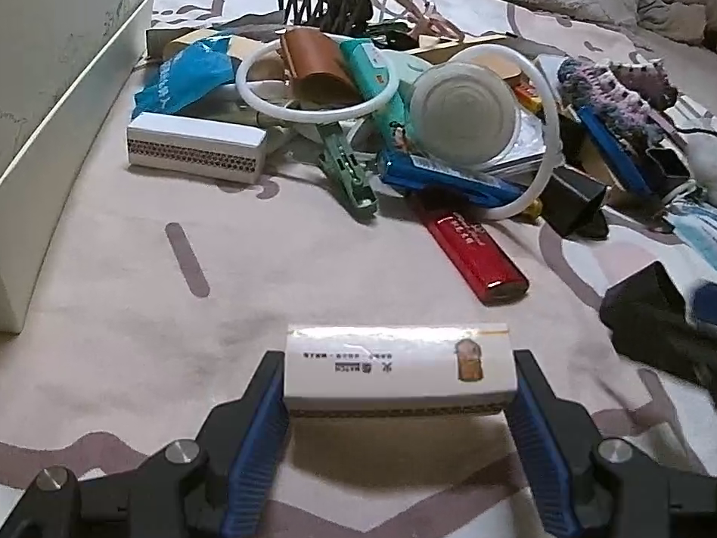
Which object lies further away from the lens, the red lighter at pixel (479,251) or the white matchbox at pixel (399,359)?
red lighter
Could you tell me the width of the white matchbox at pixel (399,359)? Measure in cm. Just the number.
2.1
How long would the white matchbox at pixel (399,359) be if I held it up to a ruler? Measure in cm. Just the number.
5.3
